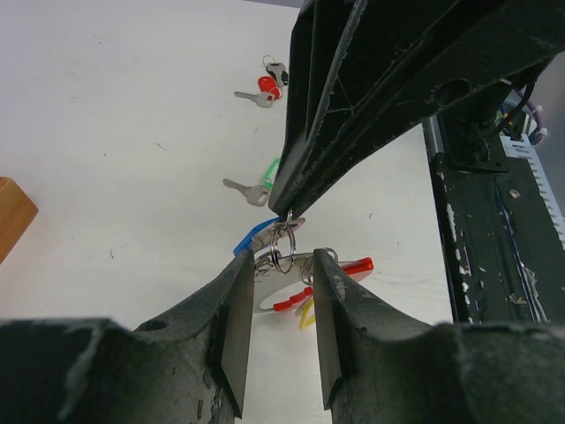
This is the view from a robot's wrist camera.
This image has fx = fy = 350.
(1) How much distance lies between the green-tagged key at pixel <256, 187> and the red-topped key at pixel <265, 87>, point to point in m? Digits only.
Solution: 0.163
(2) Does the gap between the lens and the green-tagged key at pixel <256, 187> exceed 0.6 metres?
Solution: no
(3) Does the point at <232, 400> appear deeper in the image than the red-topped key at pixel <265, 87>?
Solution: no
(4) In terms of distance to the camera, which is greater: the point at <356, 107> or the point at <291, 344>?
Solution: point at <291, 344>
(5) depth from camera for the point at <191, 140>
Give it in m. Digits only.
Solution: 0.390
